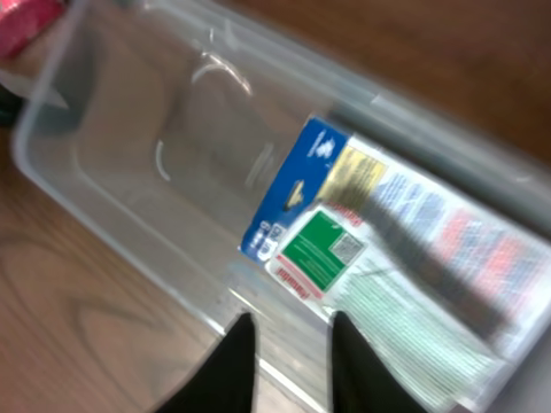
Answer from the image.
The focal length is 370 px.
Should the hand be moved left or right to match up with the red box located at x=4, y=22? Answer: Left.
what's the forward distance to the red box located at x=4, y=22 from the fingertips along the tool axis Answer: 26.3 centimeters.
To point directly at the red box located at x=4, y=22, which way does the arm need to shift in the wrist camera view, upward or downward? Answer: Up.
